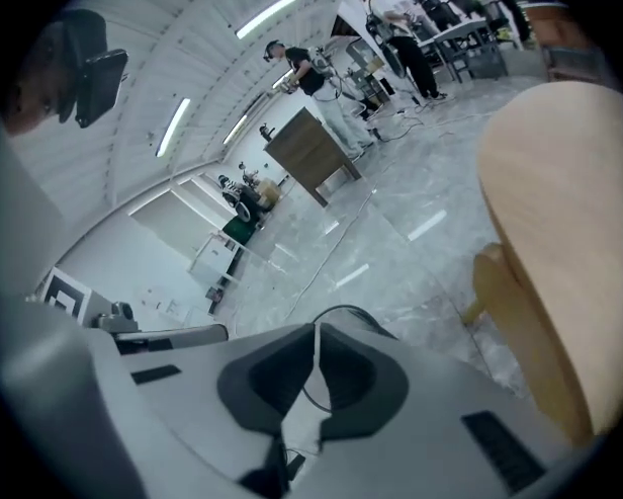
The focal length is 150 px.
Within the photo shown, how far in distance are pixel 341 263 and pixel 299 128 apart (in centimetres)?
104.1

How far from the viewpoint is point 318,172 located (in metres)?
1.207

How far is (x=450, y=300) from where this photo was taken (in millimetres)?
358

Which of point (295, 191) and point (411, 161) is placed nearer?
point (411, 161)

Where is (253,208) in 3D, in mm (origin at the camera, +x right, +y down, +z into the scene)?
(-1314, -934, 3284)

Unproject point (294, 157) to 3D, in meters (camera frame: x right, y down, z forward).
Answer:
(-0.139, -0.743, 1.126)

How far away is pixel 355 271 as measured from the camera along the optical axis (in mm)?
716

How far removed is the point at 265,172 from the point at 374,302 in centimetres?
594.3

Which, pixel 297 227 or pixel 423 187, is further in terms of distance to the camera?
pixel 297 227

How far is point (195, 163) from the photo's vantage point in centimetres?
366.4

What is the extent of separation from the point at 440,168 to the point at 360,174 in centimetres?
73.4

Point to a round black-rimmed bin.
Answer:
(347, 316)

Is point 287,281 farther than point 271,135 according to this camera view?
No

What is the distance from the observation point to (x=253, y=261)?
84.02 inches

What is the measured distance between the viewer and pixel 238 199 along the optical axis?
3.018 meters

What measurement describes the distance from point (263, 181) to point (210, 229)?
5.968ft

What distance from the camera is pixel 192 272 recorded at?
2.370m

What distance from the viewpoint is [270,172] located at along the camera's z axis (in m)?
5.266
